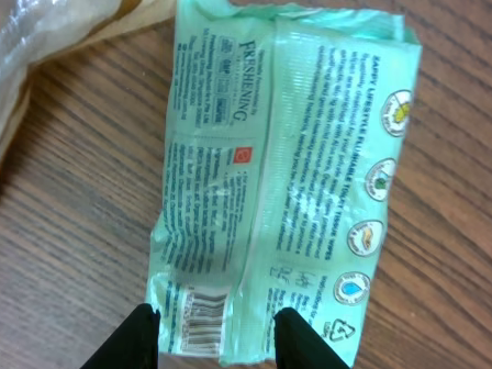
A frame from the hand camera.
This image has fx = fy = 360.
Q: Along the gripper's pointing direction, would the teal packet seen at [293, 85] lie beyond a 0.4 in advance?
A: Yes.
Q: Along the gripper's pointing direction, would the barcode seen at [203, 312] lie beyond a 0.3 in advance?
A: Yes.
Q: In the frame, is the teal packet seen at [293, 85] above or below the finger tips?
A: In the frame, the teal packet seen at [293, 85] is above the finger tips.
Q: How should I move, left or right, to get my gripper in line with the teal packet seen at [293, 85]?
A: Pretty sure it's right.
